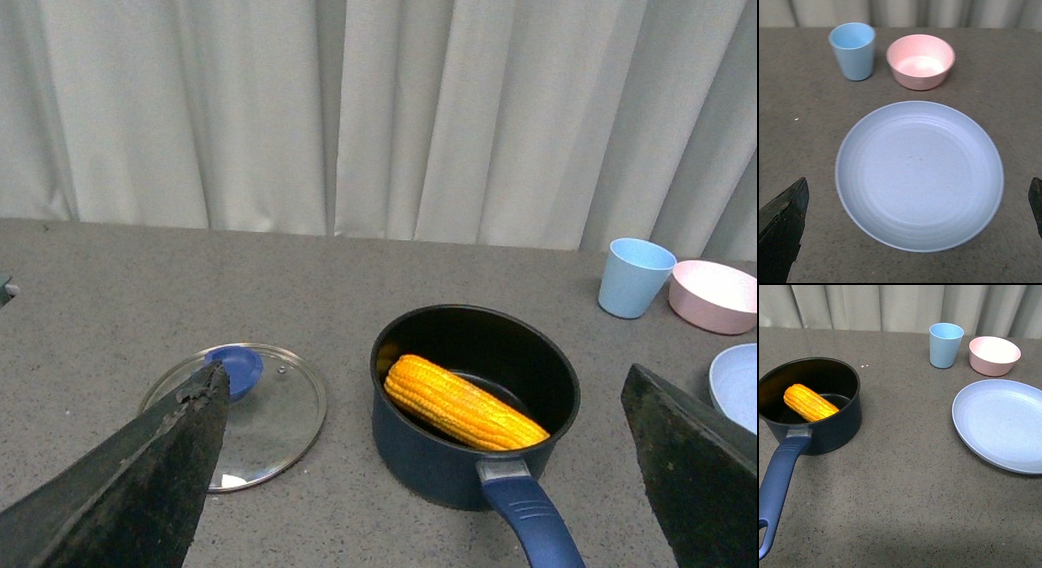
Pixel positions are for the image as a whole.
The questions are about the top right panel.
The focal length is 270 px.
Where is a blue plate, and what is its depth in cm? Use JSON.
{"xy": [919, 174], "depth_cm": 37.6}
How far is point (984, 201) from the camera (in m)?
0.342
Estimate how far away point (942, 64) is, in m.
0.505
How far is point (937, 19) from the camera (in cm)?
62.2
